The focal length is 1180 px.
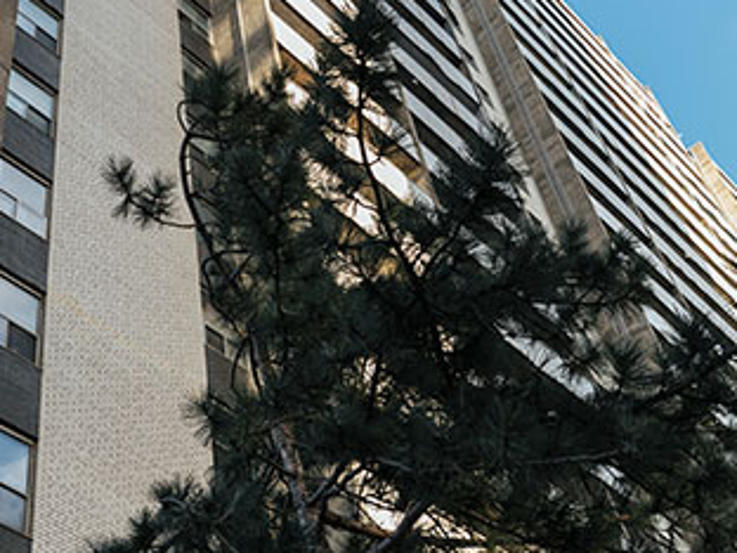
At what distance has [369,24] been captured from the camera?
24.0ft

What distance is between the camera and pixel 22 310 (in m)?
16.4

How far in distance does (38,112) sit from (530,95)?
22.9 meters

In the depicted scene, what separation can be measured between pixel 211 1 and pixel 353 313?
895 inches

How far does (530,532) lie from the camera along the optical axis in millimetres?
7897

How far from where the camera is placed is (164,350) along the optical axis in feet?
57.9

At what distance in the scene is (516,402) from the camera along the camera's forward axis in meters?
6.91

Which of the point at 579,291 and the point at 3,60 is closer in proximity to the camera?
the point at 579,291

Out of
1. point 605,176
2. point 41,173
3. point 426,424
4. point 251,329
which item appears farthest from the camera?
point 605,176

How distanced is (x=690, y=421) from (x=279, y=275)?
298 cm

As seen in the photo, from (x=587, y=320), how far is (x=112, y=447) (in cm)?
876

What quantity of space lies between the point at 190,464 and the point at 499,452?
10.4m

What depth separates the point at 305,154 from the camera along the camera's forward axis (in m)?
8.01

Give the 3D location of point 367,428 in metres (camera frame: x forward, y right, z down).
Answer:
(6.71, -0.01, 0.85)

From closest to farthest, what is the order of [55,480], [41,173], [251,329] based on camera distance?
[251,329], [55,480], [41,173]

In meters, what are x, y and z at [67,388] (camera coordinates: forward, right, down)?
(15.85, -4.08, 1.50)

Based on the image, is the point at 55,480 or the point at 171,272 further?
the point at 171,272

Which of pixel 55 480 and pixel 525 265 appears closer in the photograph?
pixel 525 265

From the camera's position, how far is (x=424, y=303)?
7360mm

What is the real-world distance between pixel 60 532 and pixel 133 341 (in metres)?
3.77

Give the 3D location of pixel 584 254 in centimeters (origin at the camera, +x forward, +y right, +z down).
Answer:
(844, 152, -17)

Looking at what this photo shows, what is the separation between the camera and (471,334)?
756 cm

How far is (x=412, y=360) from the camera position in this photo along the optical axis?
7.43m
